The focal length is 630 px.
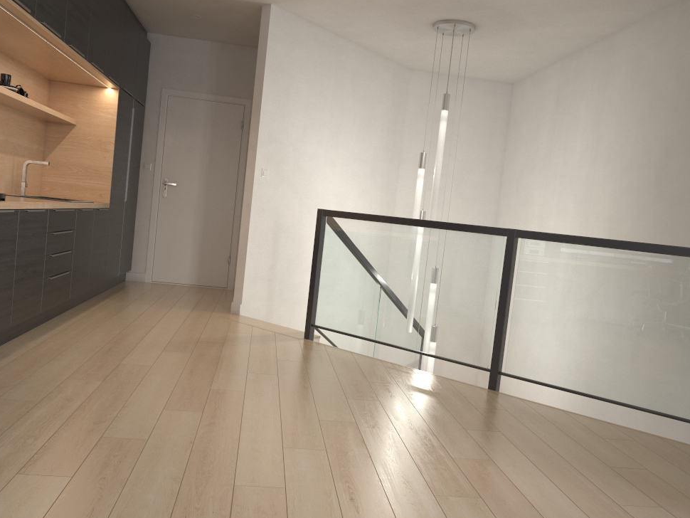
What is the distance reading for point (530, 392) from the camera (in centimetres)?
610

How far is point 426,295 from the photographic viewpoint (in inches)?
166

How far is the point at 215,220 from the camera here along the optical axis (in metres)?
7.04

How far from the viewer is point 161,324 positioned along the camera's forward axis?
4.81 metres

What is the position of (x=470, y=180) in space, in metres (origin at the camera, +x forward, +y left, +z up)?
(7.36, -1.47, 0.92)

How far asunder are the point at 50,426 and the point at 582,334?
276 cm

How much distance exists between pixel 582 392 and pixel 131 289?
449 centimetres

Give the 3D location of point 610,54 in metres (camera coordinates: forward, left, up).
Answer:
(5.22, -2.20, 1.69)

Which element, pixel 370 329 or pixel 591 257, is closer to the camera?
pixel 591 257

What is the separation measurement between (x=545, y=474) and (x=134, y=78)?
5302mm

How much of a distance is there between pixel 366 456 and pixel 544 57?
483 centimetres

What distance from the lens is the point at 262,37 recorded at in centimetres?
544

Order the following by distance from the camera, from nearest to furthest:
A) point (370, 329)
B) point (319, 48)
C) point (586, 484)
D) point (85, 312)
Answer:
point (586, 484) → point (370, 329) → point (85, 312) → point (319, 48)

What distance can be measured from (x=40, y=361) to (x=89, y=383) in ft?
1.66

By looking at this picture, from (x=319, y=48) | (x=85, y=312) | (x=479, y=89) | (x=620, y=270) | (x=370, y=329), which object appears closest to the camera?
(x=620, y=270)

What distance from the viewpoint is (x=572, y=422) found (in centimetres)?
341

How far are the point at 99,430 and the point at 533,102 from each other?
5.63 m

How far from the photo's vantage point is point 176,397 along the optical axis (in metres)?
3.10

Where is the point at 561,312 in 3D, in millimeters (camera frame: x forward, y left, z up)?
(3673, -1259, -308)

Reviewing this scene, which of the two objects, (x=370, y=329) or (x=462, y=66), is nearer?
(x=370, y=329)

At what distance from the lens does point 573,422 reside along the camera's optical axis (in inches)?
134

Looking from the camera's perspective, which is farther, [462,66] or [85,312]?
[462,66]

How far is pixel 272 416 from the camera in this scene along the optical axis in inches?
117
